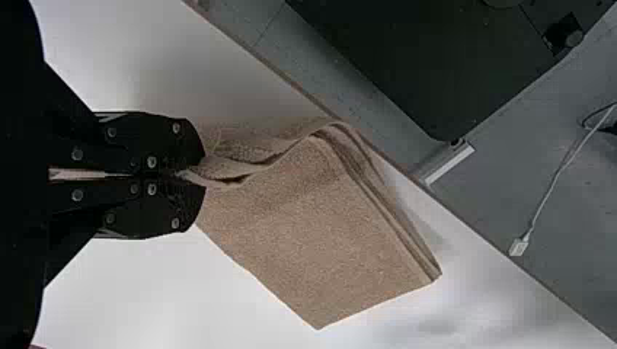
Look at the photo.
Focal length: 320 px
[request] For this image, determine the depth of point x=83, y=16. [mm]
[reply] 223 millimetres.
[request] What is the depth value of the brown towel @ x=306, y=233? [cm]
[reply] 32.6 centimetres.
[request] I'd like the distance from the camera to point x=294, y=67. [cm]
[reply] 103.5 centimetres.
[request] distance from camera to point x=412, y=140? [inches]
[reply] 46.6 inches.
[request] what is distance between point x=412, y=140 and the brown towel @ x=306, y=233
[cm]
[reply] 95.6 centimetres.
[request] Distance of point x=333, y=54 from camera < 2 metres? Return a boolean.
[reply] True
